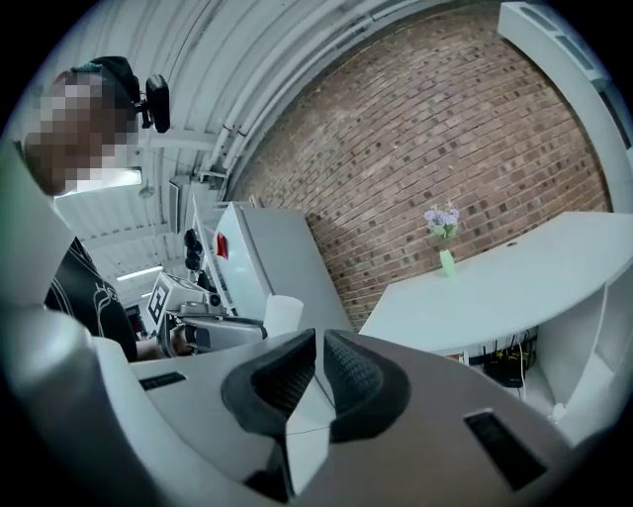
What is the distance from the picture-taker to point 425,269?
789mm

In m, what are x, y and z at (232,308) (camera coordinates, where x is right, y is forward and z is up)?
(-0.632, 0.982, -0.426)

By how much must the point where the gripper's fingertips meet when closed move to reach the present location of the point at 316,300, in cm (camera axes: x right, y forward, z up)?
(-0.7, 82.8, -26.6)

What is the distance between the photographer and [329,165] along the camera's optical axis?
101.9 centimetres

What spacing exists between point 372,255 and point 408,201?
416mm

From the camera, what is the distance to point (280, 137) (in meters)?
1.230

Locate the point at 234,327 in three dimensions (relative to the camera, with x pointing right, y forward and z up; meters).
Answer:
(-0.080, 0.124, -0.073)

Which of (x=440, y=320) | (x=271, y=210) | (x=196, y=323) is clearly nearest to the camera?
(x=196, y=323)

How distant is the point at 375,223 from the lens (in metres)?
0.924

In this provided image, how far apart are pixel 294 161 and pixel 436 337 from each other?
144.6cm

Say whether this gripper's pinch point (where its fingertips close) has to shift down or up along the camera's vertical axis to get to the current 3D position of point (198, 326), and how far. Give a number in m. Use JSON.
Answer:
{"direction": "down", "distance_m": 0.024}

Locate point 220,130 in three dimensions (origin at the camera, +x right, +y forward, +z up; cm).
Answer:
(-116.9, 129.9, 143.9)

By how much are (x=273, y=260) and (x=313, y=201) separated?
61.4cm

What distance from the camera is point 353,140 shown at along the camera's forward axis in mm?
876

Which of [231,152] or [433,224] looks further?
[231,152]

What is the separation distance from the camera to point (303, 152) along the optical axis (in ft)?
3.686

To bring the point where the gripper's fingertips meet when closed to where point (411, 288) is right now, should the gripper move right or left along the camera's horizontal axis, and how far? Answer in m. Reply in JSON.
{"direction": "right", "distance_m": 0.499}

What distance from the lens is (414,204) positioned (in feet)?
2.502

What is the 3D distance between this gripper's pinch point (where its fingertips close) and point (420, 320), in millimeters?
508

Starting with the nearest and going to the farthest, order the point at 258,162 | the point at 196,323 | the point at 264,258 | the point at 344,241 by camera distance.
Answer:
the point at 196,323 < the point at 264,258 < the point at 344,241 < the point at 258,162

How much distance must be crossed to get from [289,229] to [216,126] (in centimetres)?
164.6

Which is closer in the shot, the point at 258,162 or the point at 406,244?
the point at 406,244

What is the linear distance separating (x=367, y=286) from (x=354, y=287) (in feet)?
0.340

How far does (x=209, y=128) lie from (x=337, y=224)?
1.859m

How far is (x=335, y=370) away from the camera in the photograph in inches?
3.40

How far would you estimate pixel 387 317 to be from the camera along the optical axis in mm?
556

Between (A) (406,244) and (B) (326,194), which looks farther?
(B) (326,194)
